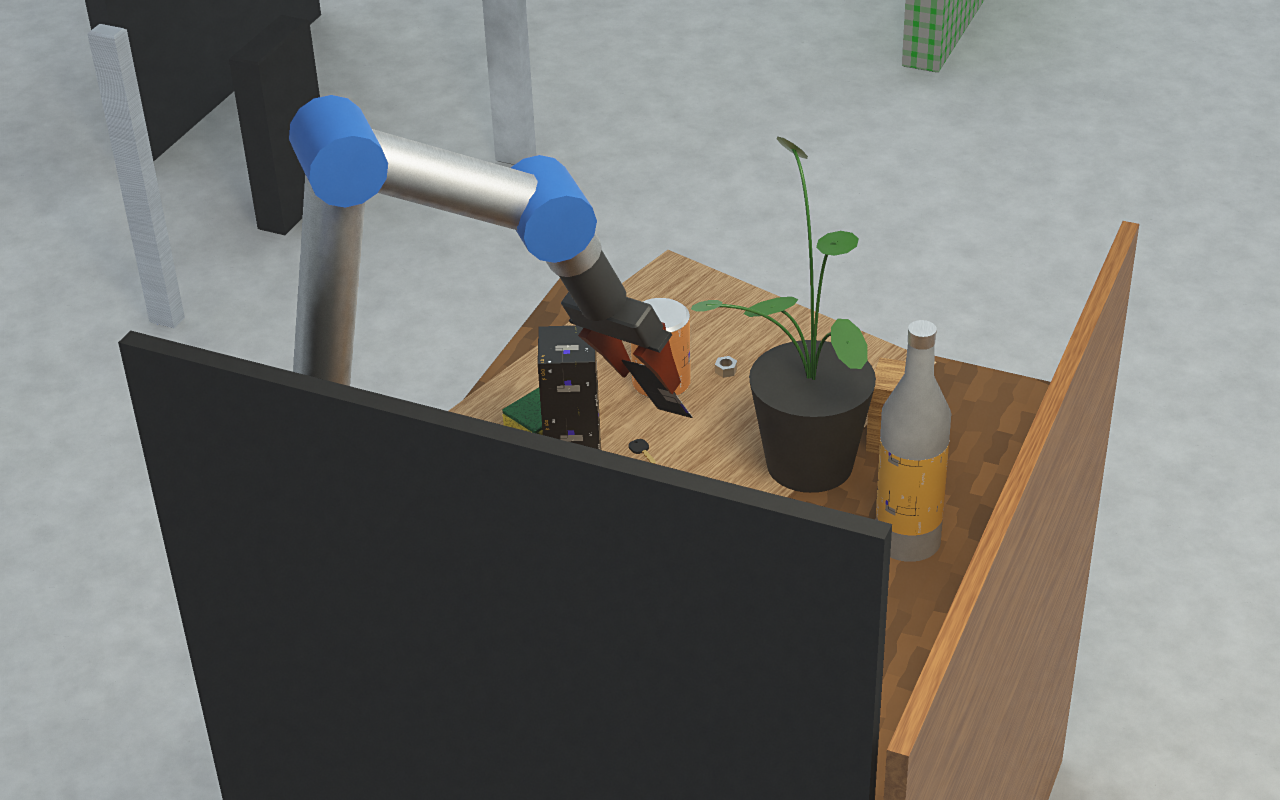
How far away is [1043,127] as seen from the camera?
4.42 m

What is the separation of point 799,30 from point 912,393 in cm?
269.7

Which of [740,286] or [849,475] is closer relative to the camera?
[849,475]

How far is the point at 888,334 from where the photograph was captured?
3.85 m

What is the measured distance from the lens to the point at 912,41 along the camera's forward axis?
180.69 inches

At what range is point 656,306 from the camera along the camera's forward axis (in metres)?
2.57

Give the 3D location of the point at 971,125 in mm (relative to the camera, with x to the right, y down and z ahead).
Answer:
(711, -588, 4431)

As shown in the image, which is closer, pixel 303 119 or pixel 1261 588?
pixel 303 119

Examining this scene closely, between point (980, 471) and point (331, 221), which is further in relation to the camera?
point (980, 471)

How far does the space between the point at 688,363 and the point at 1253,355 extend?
1.58 metres

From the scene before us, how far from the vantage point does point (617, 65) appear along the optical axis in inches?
184.33

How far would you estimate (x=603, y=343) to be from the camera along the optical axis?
216.5cm

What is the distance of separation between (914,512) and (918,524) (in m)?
0.02

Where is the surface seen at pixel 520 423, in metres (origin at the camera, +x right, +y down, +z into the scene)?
(-0.146, 0.029, 2.531)

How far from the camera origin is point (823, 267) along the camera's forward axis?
230.2cm

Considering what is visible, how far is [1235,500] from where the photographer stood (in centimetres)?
345.3

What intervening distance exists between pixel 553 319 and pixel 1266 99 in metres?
2.34
